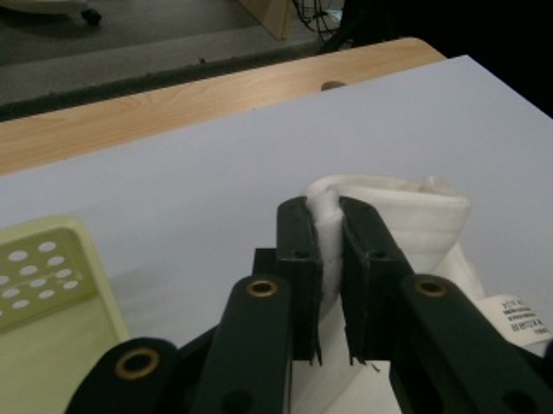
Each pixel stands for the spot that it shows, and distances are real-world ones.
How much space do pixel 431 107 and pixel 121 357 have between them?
1.686 feet

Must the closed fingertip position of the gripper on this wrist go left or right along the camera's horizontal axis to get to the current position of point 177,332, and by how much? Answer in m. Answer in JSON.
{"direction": "left", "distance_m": 0.084}

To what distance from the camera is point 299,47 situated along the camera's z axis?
165.7cm

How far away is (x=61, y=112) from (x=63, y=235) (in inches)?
9.80

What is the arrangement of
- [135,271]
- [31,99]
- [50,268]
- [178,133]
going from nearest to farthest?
[50,268] → [135,271] → [178,133] → [31,99]

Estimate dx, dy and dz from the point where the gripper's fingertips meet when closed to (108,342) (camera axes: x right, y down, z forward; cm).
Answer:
(-12.8, 8.5, 14.5)

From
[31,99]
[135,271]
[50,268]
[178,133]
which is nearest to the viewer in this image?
[50,268]

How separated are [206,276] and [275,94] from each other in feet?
0.930

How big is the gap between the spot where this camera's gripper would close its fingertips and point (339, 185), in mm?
18

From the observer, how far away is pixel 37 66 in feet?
4.313

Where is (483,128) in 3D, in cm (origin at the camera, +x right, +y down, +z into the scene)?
(26.9, -10.3, 48.0)

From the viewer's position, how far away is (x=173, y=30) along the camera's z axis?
5.180ft

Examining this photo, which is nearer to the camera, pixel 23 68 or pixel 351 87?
pixel 351 87

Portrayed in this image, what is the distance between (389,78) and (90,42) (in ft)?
4.411

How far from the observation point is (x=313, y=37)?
173.0 cm

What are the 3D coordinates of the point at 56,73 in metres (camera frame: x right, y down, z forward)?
(-0.763, -0.465, 1.311)

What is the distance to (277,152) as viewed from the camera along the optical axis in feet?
1.299

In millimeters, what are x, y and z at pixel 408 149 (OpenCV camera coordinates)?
(154, -67, 432)

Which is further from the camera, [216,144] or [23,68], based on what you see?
[23,68]

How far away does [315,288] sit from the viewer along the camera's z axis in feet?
0.261

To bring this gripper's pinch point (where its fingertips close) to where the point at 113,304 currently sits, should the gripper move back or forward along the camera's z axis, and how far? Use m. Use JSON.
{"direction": "forward", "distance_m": 0.082}

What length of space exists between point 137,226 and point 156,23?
1553 millimetres

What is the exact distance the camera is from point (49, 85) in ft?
4.154

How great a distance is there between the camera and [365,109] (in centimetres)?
46.5

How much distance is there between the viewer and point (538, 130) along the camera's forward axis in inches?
19.62

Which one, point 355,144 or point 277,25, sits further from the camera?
point 277,25

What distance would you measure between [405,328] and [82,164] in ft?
1.152
